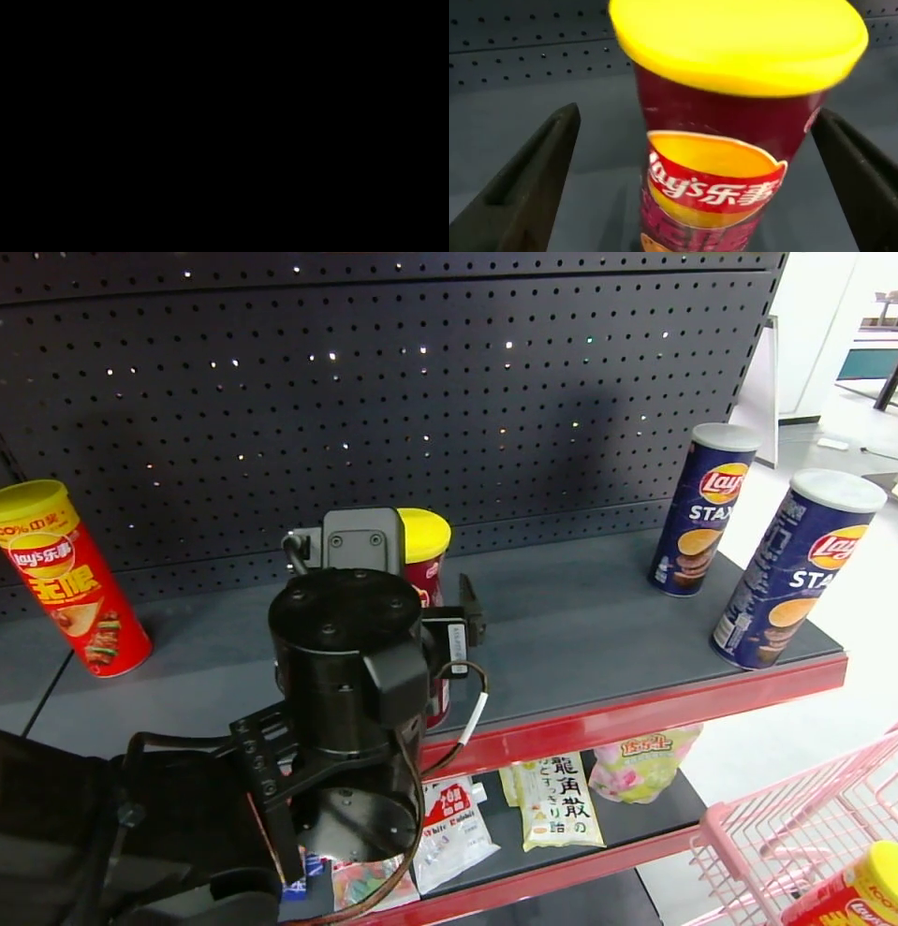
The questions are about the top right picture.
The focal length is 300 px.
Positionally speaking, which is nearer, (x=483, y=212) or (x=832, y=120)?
(x=483, y=212)

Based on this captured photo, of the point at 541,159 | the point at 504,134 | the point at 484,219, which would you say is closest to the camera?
the point at 484,219

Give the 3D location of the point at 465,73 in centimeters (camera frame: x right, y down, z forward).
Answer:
(-23.5, -5.9, 33.0)

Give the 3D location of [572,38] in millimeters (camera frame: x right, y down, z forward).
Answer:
(-117, -101, 343)

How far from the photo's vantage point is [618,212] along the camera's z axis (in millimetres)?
240

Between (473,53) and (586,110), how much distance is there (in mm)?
138

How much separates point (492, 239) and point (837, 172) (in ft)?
0.353

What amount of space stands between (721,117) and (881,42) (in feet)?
1.780

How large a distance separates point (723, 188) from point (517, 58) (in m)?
0.328

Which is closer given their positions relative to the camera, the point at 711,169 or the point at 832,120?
the point at 711,169

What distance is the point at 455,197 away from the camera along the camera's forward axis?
24.3 cm

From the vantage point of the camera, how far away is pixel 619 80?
37.6 centimetres

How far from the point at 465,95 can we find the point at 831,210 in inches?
15.75

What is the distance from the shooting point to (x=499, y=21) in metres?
0.312

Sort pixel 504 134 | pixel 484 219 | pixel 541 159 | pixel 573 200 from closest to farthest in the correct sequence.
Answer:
pixel 484 219
pixel 541 159
pixel 573 200
pixel 504 134

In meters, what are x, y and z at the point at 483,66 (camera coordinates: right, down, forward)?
(-0.215, -0.067, 0.331)

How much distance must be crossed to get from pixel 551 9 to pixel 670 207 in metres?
0.292

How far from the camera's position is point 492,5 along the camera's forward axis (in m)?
0.300

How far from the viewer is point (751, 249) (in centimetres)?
22.1

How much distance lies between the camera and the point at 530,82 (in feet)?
1.166

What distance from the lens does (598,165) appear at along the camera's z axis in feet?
0.898

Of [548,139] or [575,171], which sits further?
[575,171]

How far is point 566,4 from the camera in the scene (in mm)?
317
